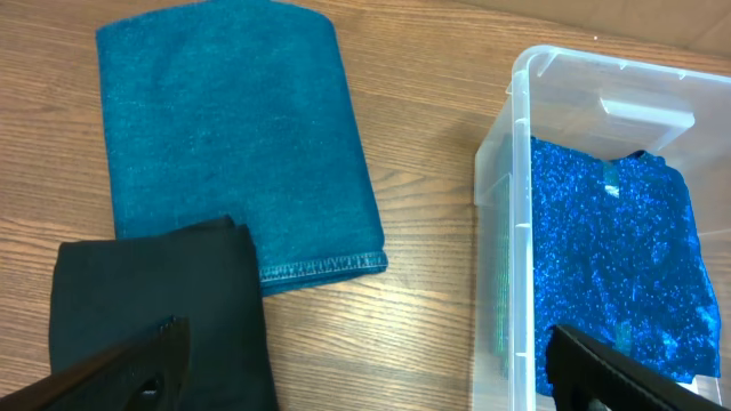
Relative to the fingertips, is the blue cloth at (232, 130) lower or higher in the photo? higher
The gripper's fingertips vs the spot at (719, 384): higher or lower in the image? higher
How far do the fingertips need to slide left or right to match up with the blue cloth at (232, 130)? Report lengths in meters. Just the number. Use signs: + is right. -0.121
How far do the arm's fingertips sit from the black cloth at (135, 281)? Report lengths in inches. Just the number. 9.2
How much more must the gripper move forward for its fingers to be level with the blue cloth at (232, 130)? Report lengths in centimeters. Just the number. 25.9
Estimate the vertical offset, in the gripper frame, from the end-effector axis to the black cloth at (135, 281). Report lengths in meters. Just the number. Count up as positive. -0.090
